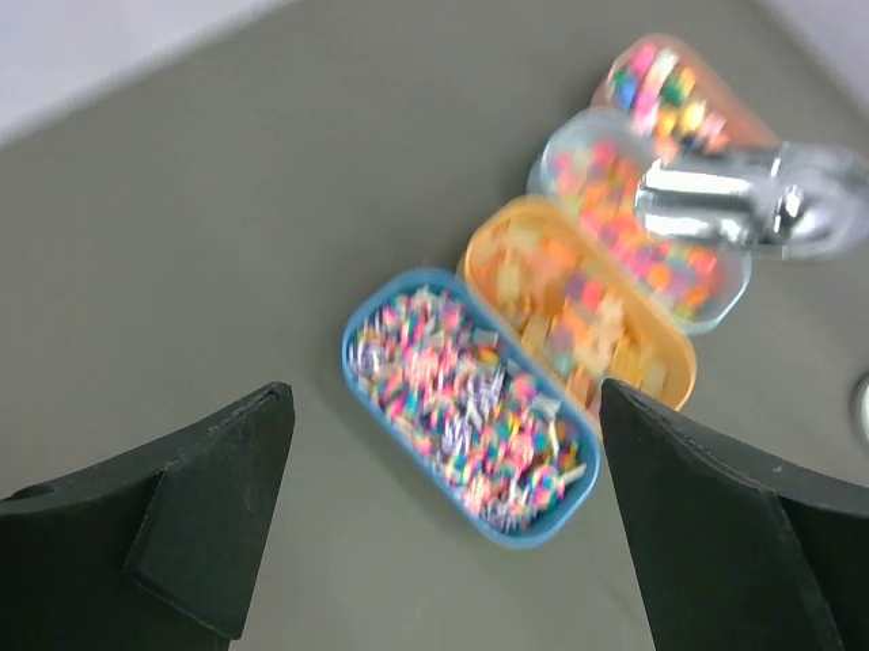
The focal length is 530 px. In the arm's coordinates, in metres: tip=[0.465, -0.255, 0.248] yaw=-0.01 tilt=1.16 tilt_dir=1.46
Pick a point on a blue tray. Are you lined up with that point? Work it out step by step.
Blue tray: pixel (469, 408)
Going straight down, the gripper lands at: (381, 444)
Gap right in the image ≈ 0.057 m
Gap up in the image ≈ 0.023 m
Image right, in the arm's axes = (cos(yaw), sin(yaw)) = (cos(-0.01), sin(-0.01)) = (1.000, -0.010)
Image up, in the arm's axes = (-sin(yaw), cos(yaw)) = (0.010, 1.000)
Move = gap right × image right + gap up × image up = 0.057 × (1.000, -0.010) + 0.023 × (0.010, 1.000) = (0.057, 0.022) m
New position = tip + move = (0.465, -0.255) + (0.057, 0.022) = (0.522, -0.233) m
Distance to move = √(0.057² + 0.022²) = 0.061 m
Lined up (within 0.02 m)? 0.061 ≥ 0.02, so no
